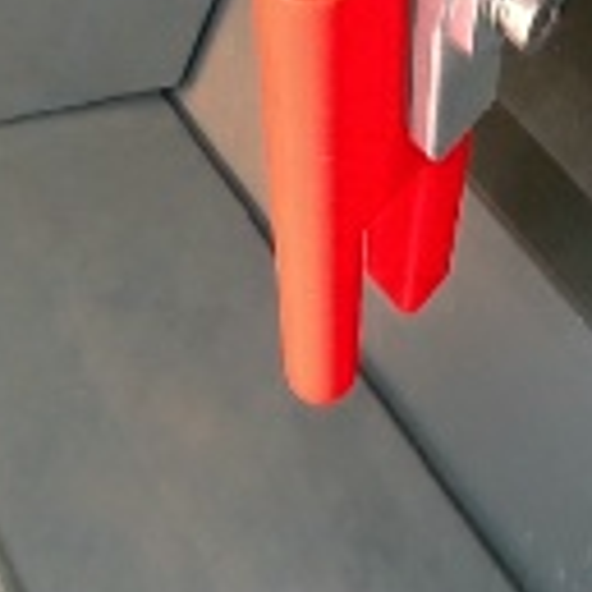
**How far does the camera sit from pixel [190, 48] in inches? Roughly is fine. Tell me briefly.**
19 inches or so.

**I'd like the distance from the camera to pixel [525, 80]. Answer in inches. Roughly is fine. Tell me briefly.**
Depth: 14 inches.

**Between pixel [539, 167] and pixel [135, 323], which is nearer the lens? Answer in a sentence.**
Pixel [539, 167] is closest.

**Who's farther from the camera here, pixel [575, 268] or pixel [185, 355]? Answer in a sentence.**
Pixel [185, 355] is the more distant one.

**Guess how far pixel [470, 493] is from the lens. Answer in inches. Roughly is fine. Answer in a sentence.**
Pixel [470, 493] sits about 16 inches away.

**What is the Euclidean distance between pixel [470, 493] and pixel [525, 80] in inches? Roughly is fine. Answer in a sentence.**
It comes to 7 inches.

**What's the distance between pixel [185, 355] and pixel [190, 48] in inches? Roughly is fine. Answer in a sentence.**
It's about 6 inches.

